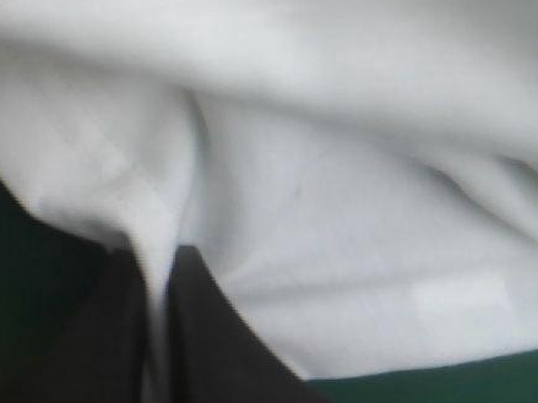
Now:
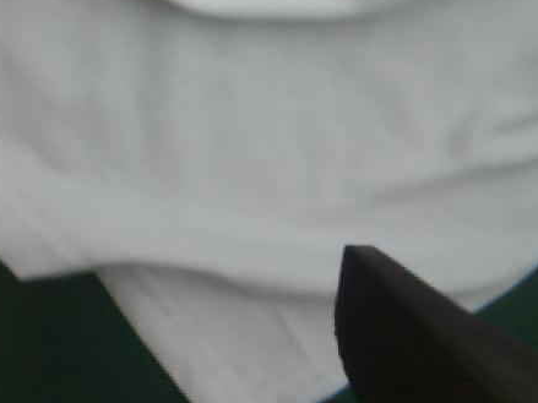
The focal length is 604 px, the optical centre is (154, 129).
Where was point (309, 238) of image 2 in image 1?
out of view
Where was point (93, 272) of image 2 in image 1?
out of view
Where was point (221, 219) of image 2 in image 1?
out of view
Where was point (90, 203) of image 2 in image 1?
out of view
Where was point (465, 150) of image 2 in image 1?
out of view
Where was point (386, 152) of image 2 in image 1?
out of view
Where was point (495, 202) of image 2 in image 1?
out of view
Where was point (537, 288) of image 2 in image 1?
out of view
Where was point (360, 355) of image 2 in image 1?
on the gripper
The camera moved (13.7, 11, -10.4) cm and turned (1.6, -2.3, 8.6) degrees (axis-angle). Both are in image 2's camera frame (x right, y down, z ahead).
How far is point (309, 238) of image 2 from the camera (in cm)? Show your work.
Same point in image 1: out of view, so can't triangulate
Estimated depth ≈ 25.1 cm
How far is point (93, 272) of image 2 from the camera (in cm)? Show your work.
Same point in image 1: out of view, so can't triangulate
Estimated depth ≈ 24.7 cm
